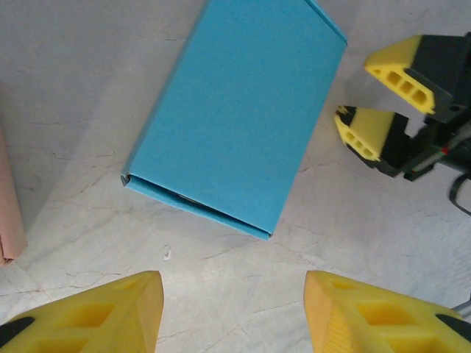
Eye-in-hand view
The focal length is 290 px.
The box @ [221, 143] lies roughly 133 millimetres from the fingertips.
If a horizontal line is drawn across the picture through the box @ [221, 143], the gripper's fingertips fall below it.
